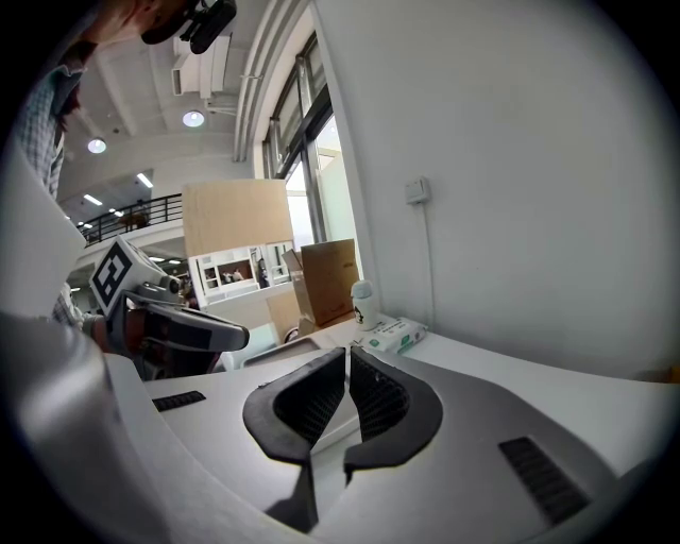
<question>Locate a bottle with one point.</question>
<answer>363,300</answer>
